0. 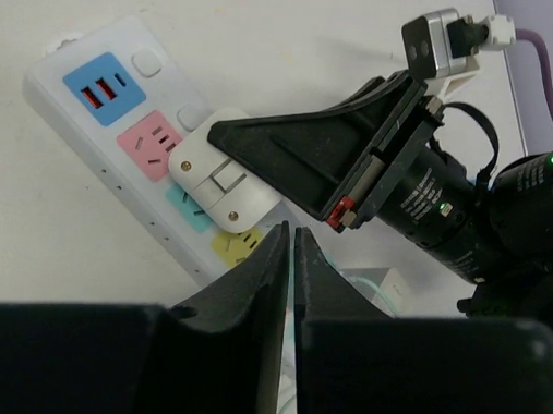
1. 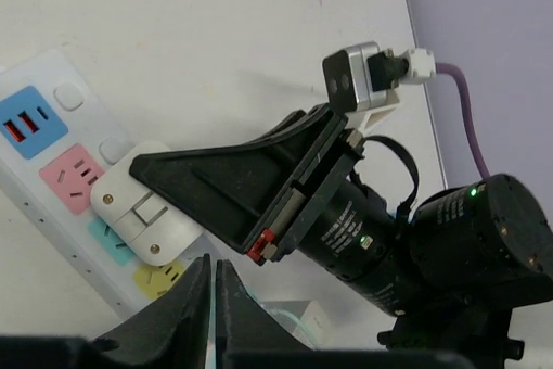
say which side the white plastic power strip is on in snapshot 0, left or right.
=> left
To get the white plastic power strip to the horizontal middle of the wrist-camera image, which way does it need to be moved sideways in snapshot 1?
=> right
